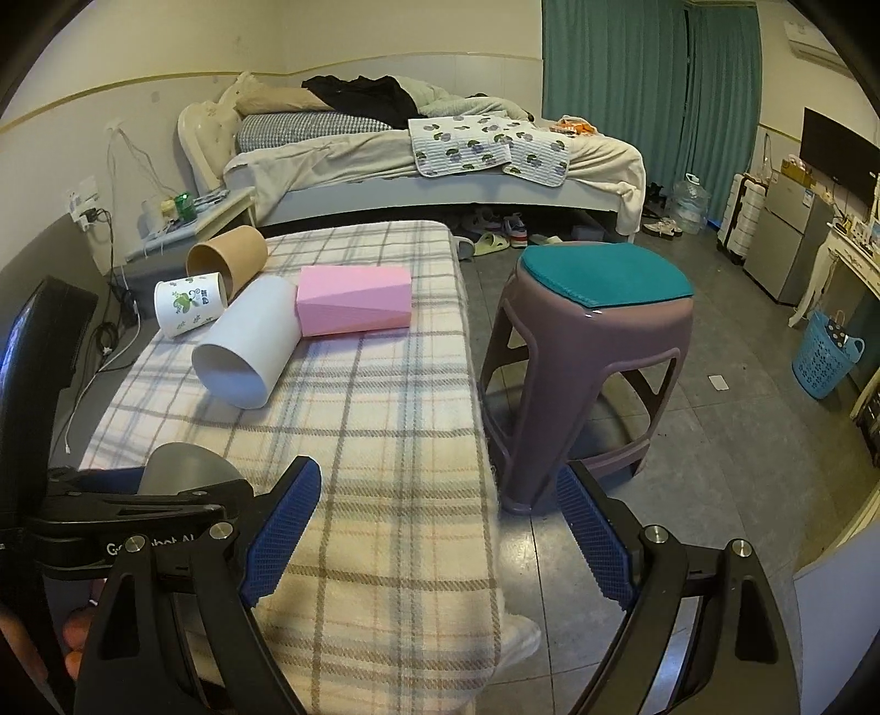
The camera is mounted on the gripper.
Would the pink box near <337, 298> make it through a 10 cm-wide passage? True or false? true
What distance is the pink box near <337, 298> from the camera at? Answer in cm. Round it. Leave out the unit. 26
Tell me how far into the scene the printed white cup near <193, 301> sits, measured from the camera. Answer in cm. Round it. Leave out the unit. 30
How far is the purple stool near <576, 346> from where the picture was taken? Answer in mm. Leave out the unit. 434
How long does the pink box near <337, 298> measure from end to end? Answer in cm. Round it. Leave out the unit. 10
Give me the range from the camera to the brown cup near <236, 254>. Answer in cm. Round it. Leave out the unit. 34
